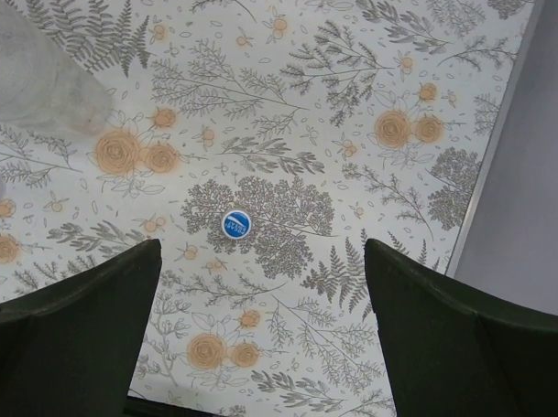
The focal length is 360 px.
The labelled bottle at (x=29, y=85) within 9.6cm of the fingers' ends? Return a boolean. false
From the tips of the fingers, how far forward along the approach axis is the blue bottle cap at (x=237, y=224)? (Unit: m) 0.134m along the approach axis.
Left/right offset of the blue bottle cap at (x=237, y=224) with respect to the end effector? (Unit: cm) It comes to 2.7cm left.
